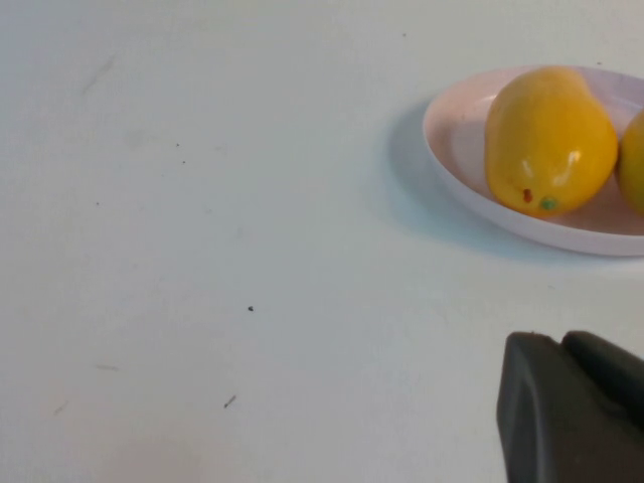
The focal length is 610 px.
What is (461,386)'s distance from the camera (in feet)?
0.830

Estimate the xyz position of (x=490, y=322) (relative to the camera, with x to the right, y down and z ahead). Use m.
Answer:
(0.079, 0.033, 0.278)

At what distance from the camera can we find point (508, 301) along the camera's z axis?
28.8 centimetres

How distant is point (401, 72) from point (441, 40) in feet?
0.223

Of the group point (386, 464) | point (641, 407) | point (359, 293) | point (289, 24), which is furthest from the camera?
point (289, 24)

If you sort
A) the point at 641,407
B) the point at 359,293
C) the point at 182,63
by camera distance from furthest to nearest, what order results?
the point at 182,63 → the point at 359,293 → the point at 641,407

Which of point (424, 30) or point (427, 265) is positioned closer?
point (427, 265)

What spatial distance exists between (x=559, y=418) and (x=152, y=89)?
0.425 meters

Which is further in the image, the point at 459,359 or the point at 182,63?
the point at 182,63

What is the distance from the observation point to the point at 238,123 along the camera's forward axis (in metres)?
0.413

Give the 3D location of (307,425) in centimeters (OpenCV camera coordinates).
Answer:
(-0.4, 6.9, 24.0)

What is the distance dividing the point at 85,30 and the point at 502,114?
0.382 metres

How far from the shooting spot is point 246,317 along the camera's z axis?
28.2 centimetres

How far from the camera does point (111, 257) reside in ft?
1.032

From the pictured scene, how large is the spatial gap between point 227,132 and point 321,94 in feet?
0.268

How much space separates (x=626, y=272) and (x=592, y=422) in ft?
0.825

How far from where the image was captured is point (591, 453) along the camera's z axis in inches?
2.79

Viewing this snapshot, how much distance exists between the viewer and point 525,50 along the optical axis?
1.609 feet

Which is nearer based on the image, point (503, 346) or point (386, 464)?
point (386, 464)

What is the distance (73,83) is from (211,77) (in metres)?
0.102

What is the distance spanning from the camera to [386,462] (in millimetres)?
228

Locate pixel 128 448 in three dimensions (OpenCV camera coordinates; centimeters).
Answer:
(-7.2, 7.6, 23.4)

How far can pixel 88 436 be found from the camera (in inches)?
9.38
